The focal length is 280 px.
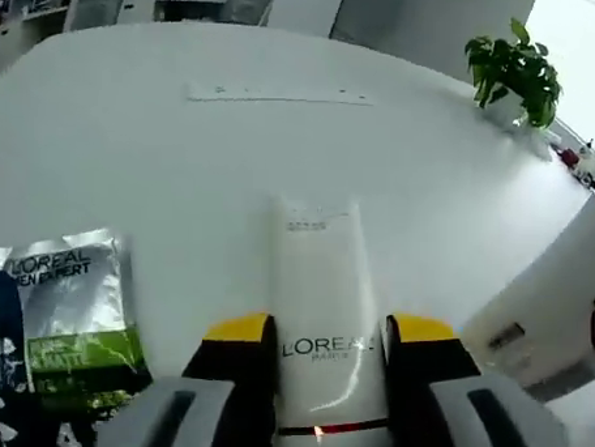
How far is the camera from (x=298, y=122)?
0.942 ft

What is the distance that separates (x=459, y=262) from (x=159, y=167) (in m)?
0.246

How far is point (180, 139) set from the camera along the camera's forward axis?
0.715 feet

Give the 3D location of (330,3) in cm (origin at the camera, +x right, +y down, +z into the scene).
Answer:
(26.0, -215.4, 207.0)

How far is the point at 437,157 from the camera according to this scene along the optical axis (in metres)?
0.320

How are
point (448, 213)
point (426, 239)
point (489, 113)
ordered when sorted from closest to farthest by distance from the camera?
1. point (426, 239)
2. point (448, 213)
3. point (489, 113)

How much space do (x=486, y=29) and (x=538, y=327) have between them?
102.33 inches

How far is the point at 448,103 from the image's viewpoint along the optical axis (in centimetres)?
58.4

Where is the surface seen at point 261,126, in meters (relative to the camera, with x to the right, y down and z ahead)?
(-0.038, -0.096, 0.262)

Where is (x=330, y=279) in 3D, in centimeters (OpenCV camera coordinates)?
(1.5, 2.6, 12.6)

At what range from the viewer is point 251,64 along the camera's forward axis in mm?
393

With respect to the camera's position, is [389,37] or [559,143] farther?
[389,37]

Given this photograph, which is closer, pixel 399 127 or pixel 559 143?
pixel 399 127

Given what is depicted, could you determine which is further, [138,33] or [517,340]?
[138,33]

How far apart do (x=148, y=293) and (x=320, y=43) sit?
2.675 feet

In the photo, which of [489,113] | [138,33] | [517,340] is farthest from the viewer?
[489,113]

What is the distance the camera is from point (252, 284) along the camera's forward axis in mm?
146

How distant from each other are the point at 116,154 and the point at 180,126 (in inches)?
2.76

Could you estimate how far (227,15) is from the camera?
58.43 inches

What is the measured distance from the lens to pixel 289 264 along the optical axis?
136mm

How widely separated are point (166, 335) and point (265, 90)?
31.1 cm

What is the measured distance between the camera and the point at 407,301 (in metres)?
0.159

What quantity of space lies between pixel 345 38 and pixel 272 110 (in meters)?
3.353
